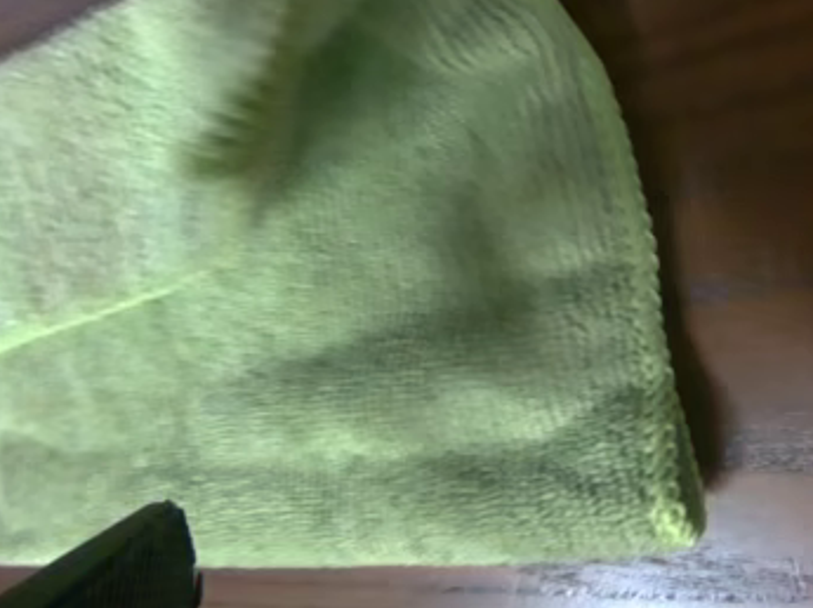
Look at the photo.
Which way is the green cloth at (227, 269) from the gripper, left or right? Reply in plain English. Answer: From what I can see, left.
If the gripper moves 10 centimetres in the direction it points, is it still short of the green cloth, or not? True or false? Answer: False.
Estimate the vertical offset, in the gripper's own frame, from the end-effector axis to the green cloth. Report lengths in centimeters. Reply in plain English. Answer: Go 1.1 centimetres up.
